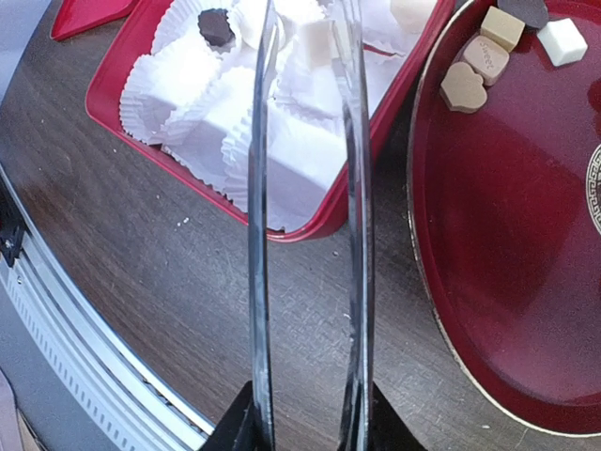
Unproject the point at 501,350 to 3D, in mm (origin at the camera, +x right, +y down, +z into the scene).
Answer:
(114, 74, 150)

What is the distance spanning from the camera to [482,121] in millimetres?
157

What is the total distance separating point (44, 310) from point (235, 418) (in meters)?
0.337

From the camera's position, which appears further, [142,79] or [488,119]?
[142,79]

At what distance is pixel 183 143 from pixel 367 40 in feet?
0.451

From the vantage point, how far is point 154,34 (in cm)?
18.6

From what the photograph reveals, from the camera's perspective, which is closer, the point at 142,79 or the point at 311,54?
the point at 311,54

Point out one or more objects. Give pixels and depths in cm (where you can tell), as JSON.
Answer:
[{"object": "dark chocolate", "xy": [217, 23], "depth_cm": 18.0}, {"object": "red box", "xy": [338, 221]}, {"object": "dark red plate", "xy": [507, 236], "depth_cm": 15.3}, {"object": "cream cube", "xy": [562, 42]}, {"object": "tan cube", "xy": [502, 26], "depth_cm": 13.5}]

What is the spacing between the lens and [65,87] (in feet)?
0.871

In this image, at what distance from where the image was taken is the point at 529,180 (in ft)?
0.490

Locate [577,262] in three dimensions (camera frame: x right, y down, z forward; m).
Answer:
(0.161, 0.023, 0.139)

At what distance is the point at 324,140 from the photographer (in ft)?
0.572

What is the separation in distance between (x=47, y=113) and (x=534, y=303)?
0.487 meters

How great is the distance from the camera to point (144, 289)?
0.725ft

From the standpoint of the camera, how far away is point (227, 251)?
0.660ft

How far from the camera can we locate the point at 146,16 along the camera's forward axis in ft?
0.559

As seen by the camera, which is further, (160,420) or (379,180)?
(160,420)

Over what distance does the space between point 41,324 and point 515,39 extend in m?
0.492
